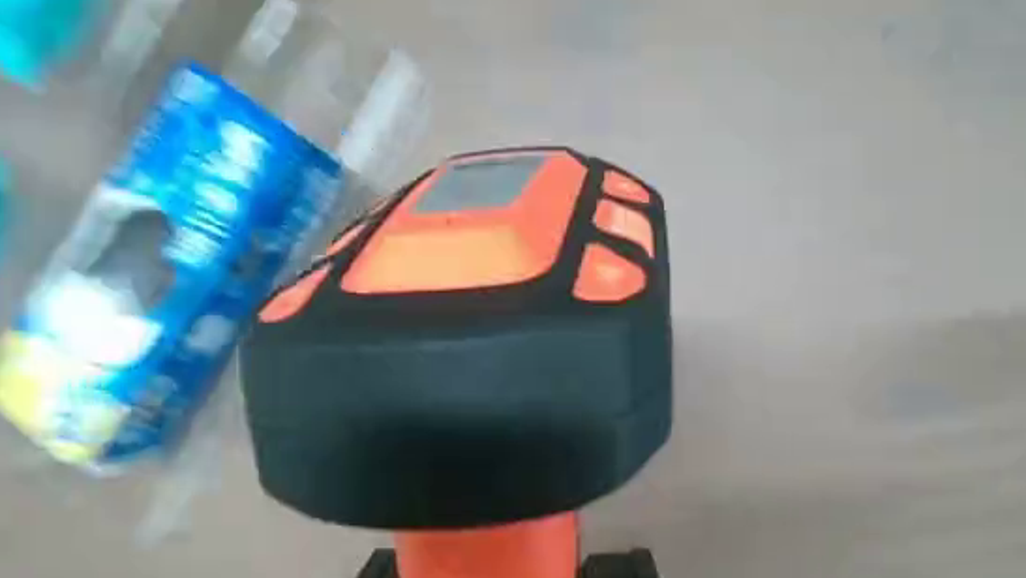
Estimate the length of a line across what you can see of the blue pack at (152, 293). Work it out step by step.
Real span ≈ 17.7 cm
Endpoints: (49, 450), (271, 115)
Span in pixels = √((271 − 49)² + (450 − 115)²) = 402 px
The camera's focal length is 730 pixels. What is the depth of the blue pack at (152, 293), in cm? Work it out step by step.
Distance = focal length × real span ÷ span in pixels = 730 × 17.7 ÷ 402 = 32.1 cm
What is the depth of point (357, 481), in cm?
7.9
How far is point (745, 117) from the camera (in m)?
0.37
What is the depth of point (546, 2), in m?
0.38
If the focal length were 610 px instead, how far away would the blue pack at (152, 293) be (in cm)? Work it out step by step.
Distance = focal length × real span ÷ span in pixels = 610 × 17.7 ÷ 402 = 26.9 cm
